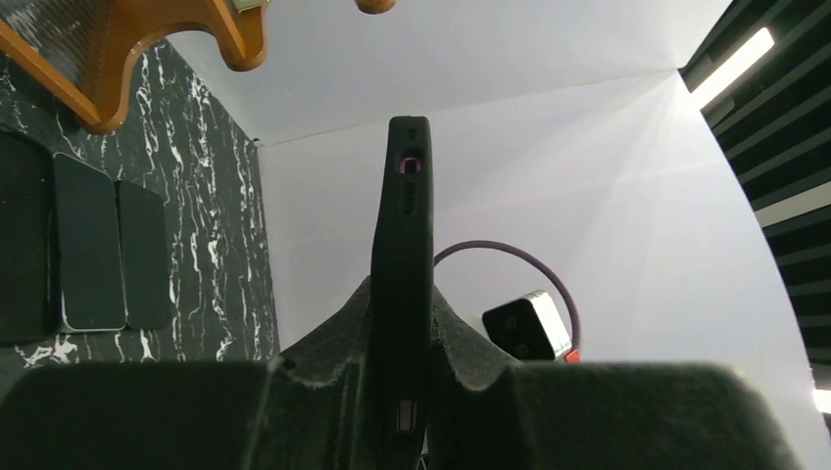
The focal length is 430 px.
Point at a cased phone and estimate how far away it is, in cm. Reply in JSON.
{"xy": [402, 216], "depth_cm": 9.6}
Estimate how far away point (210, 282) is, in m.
0.57
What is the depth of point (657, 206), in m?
0.84
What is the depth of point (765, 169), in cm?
205.5
